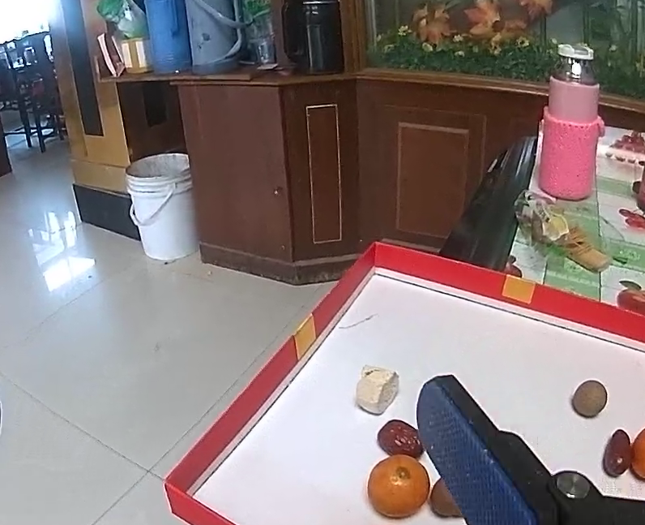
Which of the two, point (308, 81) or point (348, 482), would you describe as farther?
point (308, 81)

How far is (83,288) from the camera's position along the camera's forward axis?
1780 millimetres

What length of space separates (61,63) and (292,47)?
116.7 cm

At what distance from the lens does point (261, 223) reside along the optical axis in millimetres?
1731

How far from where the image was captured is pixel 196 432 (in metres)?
1.214

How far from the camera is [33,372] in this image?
1351 mm

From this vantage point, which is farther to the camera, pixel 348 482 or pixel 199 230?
pixel 199 230

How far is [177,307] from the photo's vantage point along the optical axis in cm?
168.3

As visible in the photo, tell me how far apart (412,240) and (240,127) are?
2.253ft

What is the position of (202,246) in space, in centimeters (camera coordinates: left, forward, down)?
(46.7, 191.8, -6.3)

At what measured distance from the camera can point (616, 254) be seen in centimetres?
47.0

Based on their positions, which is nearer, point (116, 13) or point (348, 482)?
point (348, 482)

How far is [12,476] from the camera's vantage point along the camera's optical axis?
1.005 m

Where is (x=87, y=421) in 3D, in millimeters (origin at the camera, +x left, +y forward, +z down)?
(620, 1205, 446)

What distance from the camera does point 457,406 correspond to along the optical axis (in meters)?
0.101

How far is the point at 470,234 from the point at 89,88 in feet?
6.307

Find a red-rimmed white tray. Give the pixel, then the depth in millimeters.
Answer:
(506, 288), 372 millimeters

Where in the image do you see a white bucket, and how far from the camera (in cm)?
[164, 207], 186.0 cm

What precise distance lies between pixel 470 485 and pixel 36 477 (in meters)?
1.282
